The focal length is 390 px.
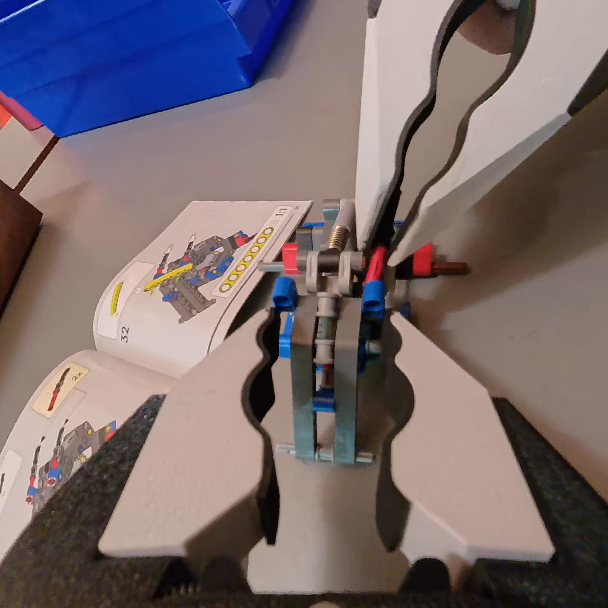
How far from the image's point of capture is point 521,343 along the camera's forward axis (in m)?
0.153

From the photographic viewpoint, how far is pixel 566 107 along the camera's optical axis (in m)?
0.112

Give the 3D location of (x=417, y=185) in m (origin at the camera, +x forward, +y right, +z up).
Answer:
(0.230, 0.065, 0.064)

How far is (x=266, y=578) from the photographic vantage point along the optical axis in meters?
0.141

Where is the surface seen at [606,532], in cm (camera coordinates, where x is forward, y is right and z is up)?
(5.8, 5.0, -3.8)

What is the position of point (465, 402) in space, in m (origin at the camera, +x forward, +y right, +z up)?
(0.089, 0.038, -0.024)

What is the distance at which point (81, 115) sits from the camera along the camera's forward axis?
1.502 ft

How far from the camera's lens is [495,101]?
4.59 inches

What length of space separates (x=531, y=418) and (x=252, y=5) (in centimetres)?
36.8

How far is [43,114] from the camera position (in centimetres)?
47.0

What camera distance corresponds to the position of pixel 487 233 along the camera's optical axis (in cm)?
19.1

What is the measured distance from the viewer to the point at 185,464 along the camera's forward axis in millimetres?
75

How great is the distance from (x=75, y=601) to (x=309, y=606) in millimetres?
34

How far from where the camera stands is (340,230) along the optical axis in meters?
0.154
